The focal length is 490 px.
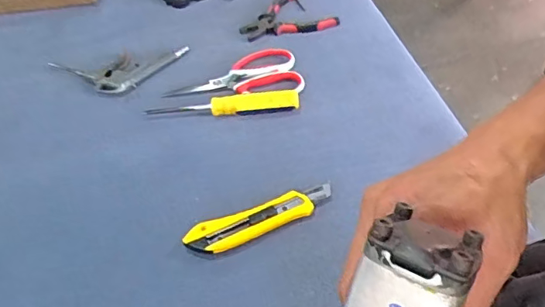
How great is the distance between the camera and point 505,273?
0.757ft

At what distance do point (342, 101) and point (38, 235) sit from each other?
0.408m

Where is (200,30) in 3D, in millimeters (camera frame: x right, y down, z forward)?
(-114, -194, 777)

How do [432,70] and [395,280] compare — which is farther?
[432,70]

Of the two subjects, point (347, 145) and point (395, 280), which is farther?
point (347, 145)

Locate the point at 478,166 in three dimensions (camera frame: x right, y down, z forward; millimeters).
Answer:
(110, 7, 253)

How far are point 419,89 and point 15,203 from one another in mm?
541

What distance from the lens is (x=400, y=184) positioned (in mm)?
252

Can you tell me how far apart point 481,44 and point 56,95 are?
1.749m

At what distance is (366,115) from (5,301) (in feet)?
1.552

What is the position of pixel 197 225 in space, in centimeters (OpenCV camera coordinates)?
(-7.8, 7.6, 52.6)

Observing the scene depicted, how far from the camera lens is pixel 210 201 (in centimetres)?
55.9

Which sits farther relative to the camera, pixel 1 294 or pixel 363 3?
pixel 363 3

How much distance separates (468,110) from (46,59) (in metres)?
1.407

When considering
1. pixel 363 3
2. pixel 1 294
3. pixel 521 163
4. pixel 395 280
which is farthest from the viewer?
pixel 363 3

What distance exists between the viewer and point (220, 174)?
1.954 feet

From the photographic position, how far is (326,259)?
51.4 cm

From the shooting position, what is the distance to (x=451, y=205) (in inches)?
9.37

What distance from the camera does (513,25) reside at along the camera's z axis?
6.595ft

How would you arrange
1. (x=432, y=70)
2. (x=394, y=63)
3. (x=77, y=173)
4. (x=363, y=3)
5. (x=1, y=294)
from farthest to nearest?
(x=432, y=70)
(x=363, y=3)
(x=394, y=63)
(x=77, y=173)
(x=1, y=294)

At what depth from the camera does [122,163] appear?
23.96 inches

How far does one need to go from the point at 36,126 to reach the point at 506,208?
596mm

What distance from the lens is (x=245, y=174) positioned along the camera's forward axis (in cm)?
58.9
